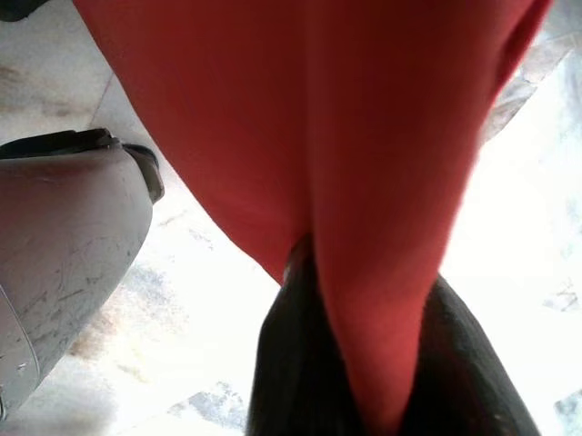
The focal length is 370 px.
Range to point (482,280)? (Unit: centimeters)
80.5
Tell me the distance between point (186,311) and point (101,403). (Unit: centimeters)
23.9
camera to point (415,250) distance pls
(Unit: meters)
0.066
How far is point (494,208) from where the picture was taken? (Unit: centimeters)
76.8
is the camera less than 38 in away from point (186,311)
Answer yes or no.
yes
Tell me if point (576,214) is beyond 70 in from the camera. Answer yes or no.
no
